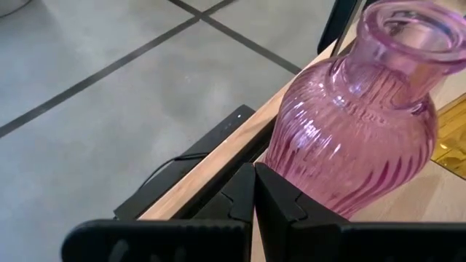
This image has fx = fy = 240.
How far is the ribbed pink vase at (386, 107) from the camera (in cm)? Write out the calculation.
Physical size ≈ 5.4 cm
Edges: (323, 61), (434, 142)
Size in pixels = √((434 - 323)² + (142 - 61)²) = 137 px
Distance from the camera = focal length × physical size / size in pixels = 240 × 5.4 / 137 = 9.5 cm
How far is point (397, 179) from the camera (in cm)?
9.8
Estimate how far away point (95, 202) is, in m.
1.072
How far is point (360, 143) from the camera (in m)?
0.091
